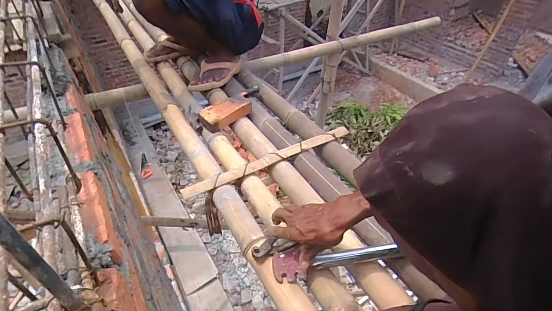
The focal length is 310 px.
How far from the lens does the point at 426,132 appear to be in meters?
0.200

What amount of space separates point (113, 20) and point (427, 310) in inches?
75.72

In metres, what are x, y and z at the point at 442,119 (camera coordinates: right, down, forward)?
(0.104, -0.023, 0.199)

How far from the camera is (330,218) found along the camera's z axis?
49.5 cm

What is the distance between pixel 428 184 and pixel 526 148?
0.170ft

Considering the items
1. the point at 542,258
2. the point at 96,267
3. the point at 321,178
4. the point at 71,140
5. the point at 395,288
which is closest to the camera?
the point at 542,258

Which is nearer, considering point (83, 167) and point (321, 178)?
point (83, 167)

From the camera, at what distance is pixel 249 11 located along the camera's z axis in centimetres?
113.3

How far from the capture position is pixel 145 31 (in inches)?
65.95

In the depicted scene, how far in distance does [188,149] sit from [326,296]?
55.5 cm

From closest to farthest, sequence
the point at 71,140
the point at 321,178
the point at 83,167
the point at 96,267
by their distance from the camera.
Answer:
the point at 96,267
the point at 83,167
the point at 71,140
the point at 321,178

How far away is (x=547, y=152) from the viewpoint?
0.175m

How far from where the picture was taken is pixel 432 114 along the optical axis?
8.12 inches

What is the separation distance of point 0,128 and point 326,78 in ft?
6.034

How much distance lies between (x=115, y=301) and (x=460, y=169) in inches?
12.87

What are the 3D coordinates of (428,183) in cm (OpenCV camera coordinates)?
(9.4, 1.7, 19.3)

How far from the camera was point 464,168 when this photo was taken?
0.179 metres

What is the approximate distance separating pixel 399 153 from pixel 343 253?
0.430 m

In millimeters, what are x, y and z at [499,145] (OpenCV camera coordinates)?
(123, -5, 175)

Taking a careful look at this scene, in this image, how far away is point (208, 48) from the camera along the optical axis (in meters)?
1.230

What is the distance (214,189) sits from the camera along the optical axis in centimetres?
75.5

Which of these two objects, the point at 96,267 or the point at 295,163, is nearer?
the point at 96,267

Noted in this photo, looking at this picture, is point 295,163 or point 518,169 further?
point 295,163
